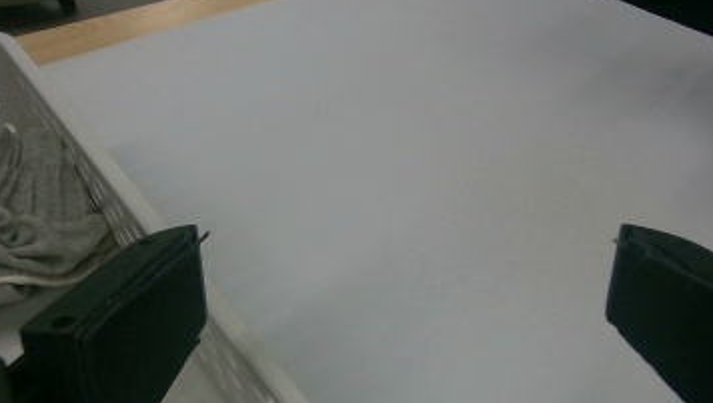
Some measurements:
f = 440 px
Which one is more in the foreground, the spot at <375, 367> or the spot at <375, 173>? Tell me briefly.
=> The spot at <375, 367>, by the look of it.
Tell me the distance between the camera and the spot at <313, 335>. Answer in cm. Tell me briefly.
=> Depth: 21.0 cm.
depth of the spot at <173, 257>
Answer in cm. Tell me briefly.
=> Looks like 8.0 cm.
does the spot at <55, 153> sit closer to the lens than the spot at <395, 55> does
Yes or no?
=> Yes.
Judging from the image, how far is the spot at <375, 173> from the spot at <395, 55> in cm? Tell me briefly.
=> My estimate is 15.5 cm.
